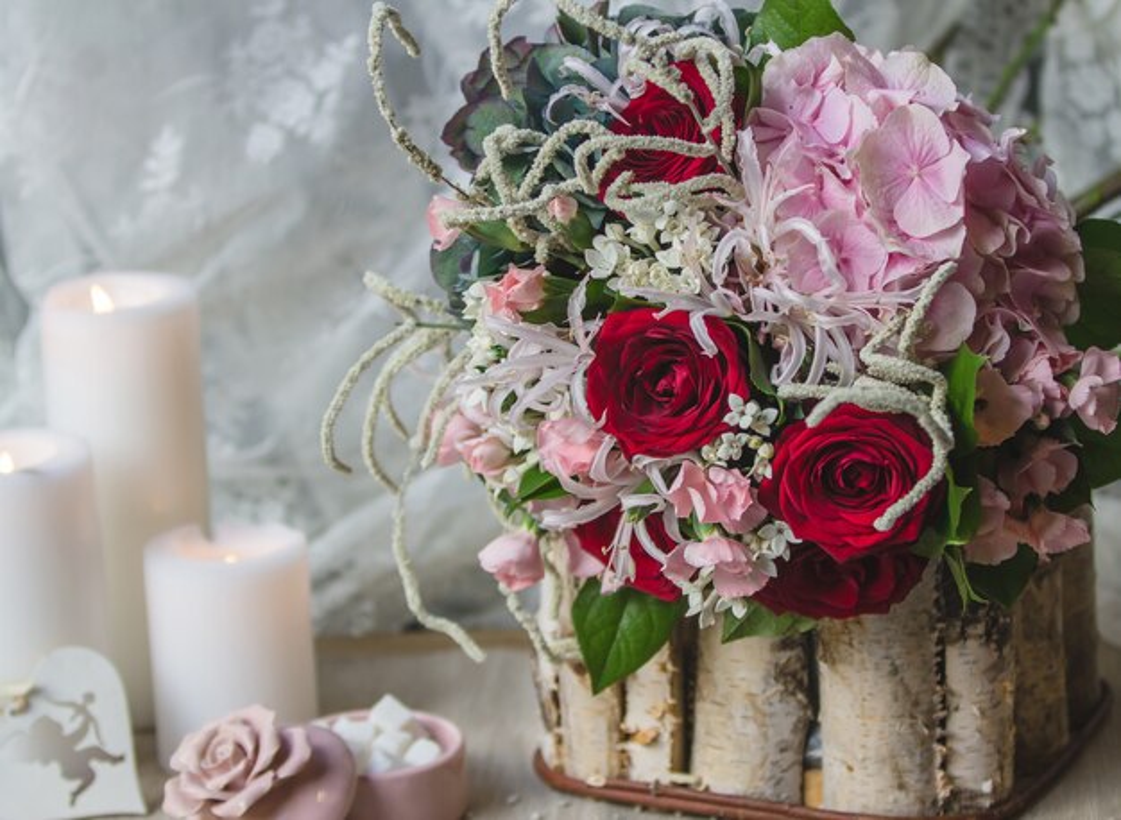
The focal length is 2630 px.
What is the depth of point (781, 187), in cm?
92.1
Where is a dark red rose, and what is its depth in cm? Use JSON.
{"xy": [849, 480], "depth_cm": 91.4}
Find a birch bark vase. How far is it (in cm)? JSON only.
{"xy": [881, 709], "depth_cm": 99.5}
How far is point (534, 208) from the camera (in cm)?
93.4
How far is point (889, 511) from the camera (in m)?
0.89
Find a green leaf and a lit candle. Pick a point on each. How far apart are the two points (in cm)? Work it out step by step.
Green leaf: at (620, 631), depth ≈ 99.9 cm
Lit candle: at (129, 432), depth ≈ 113.0 cm
Offset in the image plane ≈ 22.1 cm
Depth offset = 113.0 - 99.9 = 13.1 cm
Straight-line distance = sqrt(offset in the image plane^2 + depth offset^2) = sqrt(22.1^2 + 13.1^2) = 25.7 cm
